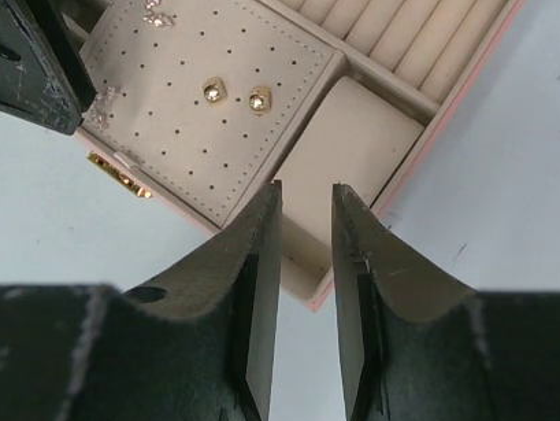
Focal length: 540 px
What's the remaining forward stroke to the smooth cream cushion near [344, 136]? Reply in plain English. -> The gripper's remaining advance to be level with the smooth cream cushion near [344, 136] is 6.4 centimeters.
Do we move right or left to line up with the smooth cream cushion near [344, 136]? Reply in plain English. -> Relative to the gripper, the smooth cream cushion near [344, 136] is on the right.
